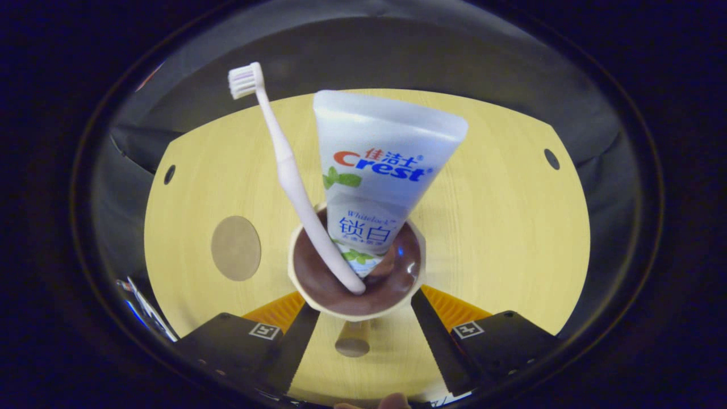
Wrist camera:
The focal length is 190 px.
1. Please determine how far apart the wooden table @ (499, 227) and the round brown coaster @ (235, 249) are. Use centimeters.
34.0 centimeters.
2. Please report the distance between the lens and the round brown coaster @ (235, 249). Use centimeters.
19.7 centimeters.
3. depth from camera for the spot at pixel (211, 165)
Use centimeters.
25.1 centimeters.
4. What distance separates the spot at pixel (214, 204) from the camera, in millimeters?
222 millimeters.
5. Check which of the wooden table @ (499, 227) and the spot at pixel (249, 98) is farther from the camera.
The spot at pixel (249, 98).
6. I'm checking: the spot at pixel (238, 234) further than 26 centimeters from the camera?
No.
